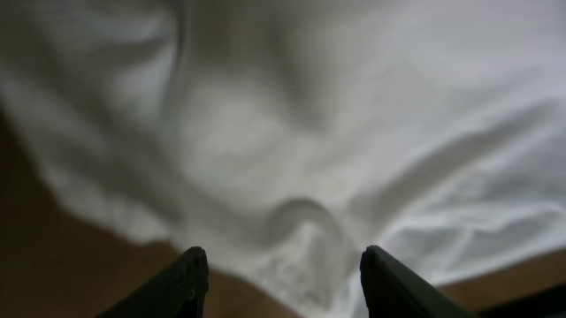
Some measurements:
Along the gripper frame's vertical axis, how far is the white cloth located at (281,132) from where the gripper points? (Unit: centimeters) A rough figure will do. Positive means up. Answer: 3
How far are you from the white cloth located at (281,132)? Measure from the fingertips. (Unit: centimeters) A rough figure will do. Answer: 5
